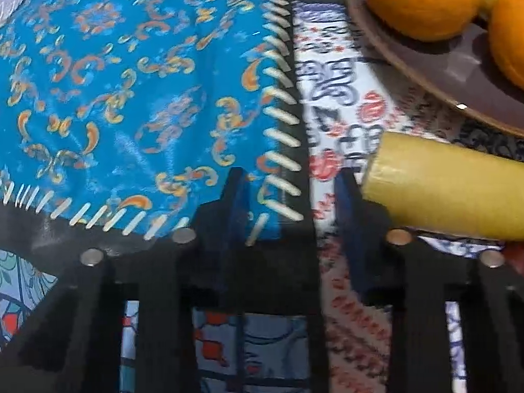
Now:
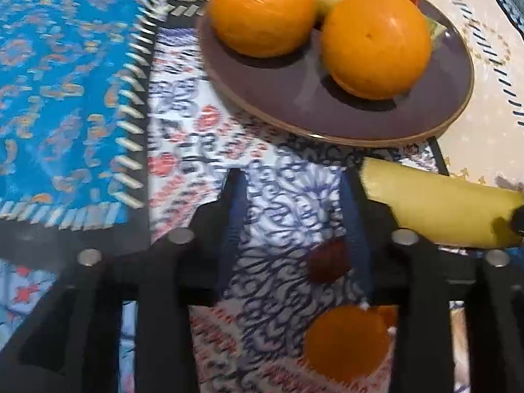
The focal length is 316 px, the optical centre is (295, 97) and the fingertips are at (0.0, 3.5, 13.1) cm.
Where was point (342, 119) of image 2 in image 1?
[515, 112]
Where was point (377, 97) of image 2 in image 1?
out of view
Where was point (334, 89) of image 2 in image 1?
[500, 81]
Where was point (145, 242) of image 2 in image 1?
[311, 261]
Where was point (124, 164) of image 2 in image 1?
[279, 163]
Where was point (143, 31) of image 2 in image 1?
[275, 2]
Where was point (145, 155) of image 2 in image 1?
[306, 153]
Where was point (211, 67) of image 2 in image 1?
[383, 45]
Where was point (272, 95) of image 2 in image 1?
[445, 83]
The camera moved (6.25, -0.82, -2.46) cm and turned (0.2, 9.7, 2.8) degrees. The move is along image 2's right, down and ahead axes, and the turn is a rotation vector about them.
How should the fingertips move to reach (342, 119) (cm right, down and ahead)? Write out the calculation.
Same point in image 1: (515, 112)
Lens distortion: too large to triangulate
Depth by eye ≈ 17.3 cm
Right of the camera = (x − centre x) × depth / focal length = (342 − 295) × 17.3 / 316 = 2.6 cm
Down from the camera = (y − centre y) × depth / focal length = (119 − 97) × 17.3 / 316 = 1.2 cm
Offset = (right, down, depth) − fingertips = (2.6, 1.2, 17.3) − (0.0, 3.5, 13.1) = (2.6, -2.3, 4.2) cm
If I closed now, would that point be between the fingertips? no
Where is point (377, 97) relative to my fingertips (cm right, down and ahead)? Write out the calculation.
Same point in image 1: out of view, so can't triangulate
Depth by eye ≈ 17.1 cm
Right of the camera = (x − centre x) × depth / focal length = (377 − 295) × 17.1 / 316 = 4.4 cm
Down from the camera = (y − centre y) × depth / focal length = (97 − 97) × 17.1 / 316 = 0.0 cm
Offset = (right, down, depth) − fingertips = (4.4, 0.0, 17.1) − (0.0, 3.5, 13.1) = (4.4, -3.5, 4.0) cm
If I closed now, would that point be between the fingertips? no
